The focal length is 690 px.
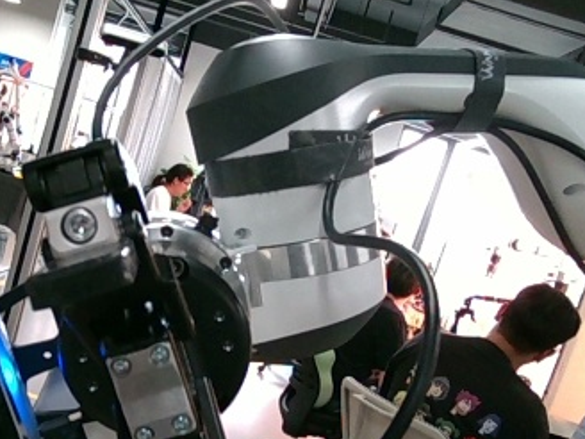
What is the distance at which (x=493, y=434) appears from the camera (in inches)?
79.91

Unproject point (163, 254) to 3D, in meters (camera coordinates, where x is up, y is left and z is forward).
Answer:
(-0.013, 0.047, 0.245)

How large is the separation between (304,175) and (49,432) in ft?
0.66

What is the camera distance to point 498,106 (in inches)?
16.10

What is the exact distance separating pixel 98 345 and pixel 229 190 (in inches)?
6.73

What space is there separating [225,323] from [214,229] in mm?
98

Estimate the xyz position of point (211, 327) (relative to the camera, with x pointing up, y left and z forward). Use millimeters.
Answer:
(-43, 33, 272)

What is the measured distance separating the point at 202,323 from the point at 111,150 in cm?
8.1

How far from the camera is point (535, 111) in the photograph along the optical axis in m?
0.42

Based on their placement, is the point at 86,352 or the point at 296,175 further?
the point at 296,175

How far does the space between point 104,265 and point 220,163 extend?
0.608 feet

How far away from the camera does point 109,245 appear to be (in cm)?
21.7

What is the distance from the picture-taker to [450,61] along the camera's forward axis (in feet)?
1.32

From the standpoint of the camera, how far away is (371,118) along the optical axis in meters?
0.40

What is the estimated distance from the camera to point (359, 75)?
38.9cm

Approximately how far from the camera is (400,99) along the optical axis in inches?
15.70

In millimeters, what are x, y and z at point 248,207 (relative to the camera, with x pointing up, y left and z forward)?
(6, 25, 382)

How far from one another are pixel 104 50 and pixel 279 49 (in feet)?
3.14

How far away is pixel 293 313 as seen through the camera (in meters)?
0.38
